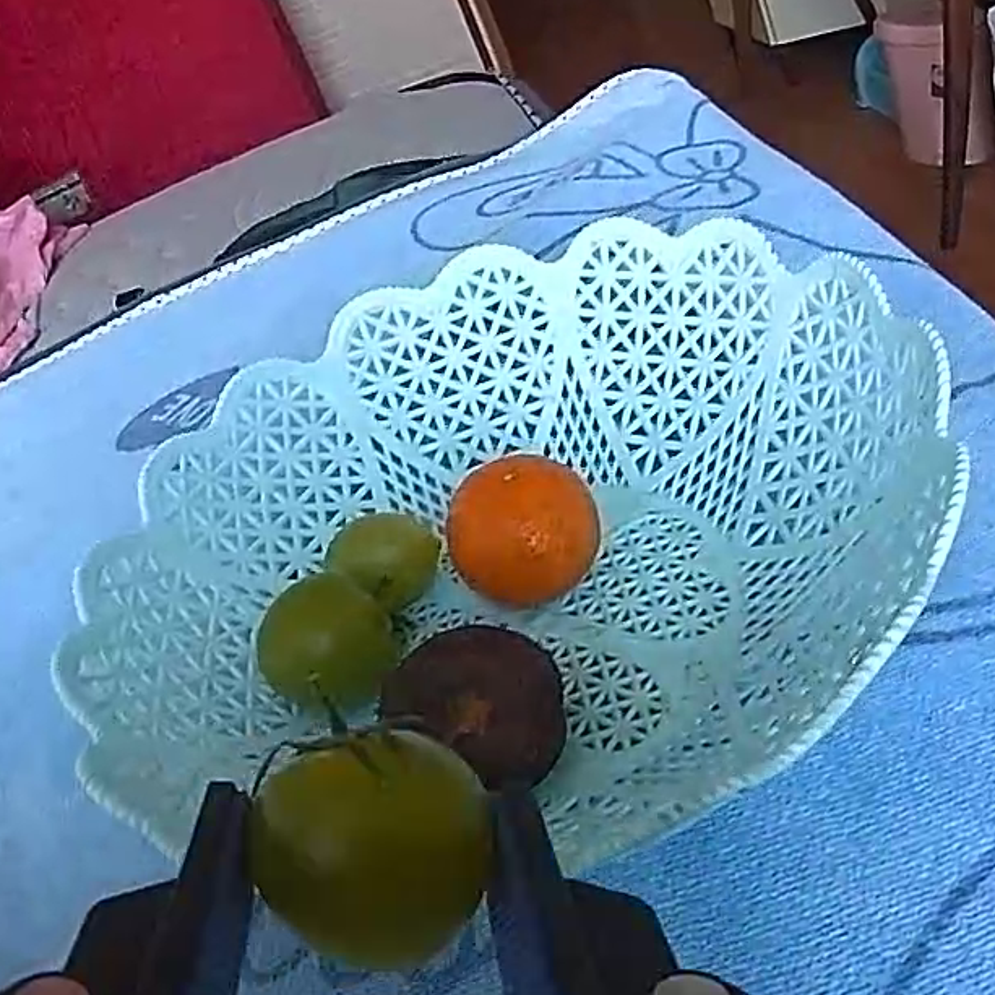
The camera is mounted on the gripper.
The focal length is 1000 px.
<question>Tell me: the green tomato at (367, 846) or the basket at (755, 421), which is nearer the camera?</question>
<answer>Going with the green tomato.</answer>
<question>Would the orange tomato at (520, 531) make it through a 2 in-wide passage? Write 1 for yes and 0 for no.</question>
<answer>1</answer>
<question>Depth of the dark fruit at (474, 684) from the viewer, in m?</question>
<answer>Close to 0.209 m.</answer>
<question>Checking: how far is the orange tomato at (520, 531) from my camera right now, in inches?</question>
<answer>Somewhere near 9.4 in.</answer>
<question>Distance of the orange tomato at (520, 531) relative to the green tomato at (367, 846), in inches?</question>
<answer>Close to 5.6 in.</answer>
